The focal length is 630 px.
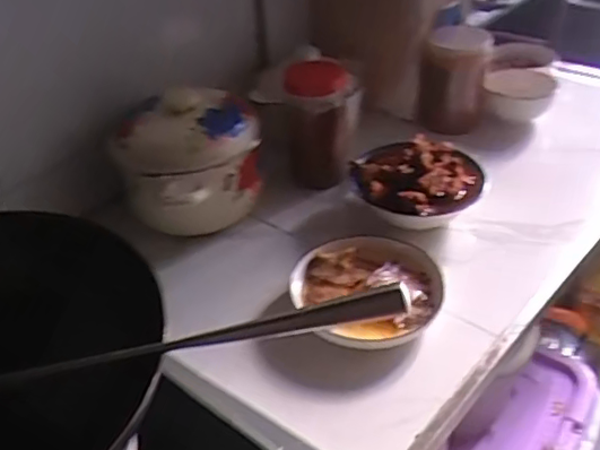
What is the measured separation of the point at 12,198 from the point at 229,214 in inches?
12.34

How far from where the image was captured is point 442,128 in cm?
134.4

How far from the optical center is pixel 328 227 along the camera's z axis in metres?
0.86

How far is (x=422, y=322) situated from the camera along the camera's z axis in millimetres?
711

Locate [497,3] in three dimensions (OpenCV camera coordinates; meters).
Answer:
(0.584, -0.653, 1.892)

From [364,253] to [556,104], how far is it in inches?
21.60

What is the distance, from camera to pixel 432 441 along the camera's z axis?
24.26 inches

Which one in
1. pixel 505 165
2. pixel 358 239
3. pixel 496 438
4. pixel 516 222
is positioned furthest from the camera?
pixel 496 438

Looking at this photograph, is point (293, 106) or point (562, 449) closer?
point (293, 106)

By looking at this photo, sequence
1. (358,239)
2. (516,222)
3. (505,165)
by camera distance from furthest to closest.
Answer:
(505,165), (516,222), (358,239)

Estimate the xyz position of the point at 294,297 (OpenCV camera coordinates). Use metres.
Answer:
(-0.006, 0.082, 0.712)

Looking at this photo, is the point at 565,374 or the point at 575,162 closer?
the point at 575,162

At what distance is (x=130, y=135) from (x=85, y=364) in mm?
379

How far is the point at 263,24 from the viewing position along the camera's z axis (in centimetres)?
102.8

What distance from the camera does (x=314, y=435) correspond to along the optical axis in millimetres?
614

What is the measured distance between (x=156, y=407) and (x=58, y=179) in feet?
1.28

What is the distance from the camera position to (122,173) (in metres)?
0.82

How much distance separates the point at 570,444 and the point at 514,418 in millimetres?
96

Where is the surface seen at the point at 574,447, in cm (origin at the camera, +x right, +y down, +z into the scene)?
(46.9, 38.0, 109.8)

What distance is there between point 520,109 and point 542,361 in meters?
0.47

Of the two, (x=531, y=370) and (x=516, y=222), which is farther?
(x=531, y=370)

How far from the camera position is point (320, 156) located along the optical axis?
100.7 centimetres

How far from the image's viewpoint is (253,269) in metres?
0.90
